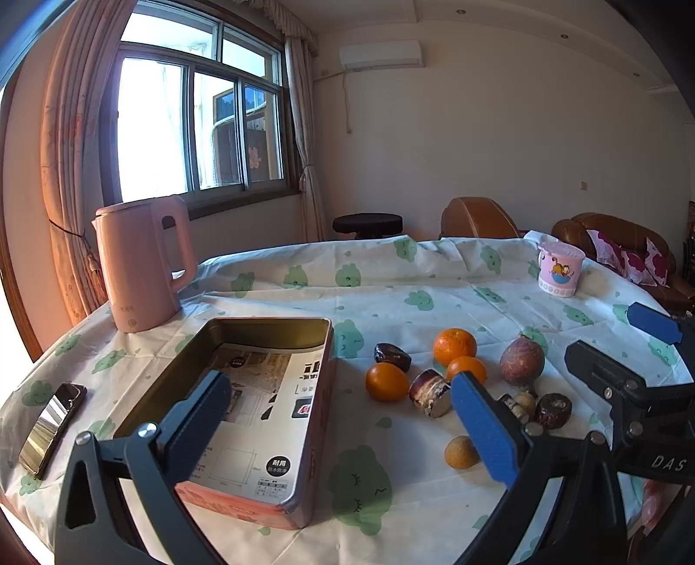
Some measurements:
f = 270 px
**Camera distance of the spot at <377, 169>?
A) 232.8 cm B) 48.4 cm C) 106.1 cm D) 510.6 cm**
A)

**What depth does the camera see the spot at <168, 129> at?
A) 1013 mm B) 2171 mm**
A)

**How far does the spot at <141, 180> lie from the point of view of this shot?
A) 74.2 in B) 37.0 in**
B)

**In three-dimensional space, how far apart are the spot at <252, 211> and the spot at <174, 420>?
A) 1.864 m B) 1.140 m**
A)

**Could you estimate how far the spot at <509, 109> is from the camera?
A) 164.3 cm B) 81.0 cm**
A)

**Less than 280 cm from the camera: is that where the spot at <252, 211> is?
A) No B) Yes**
B)

